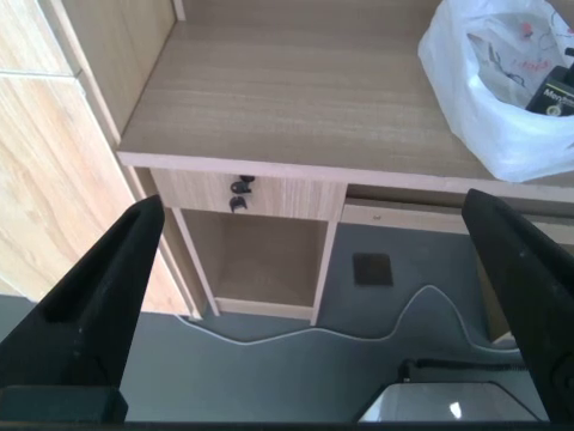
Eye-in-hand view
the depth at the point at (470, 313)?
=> 113.1cm
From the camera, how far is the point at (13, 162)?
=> 55.8cm
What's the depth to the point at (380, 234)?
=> 128.6cm
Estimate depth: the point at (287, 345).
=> 106.5cm
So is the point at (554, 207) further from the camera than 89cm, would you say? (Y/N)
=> N
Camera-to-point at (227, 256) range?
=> 107.3cm
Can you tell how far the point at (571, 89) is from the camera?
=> 46.7cm
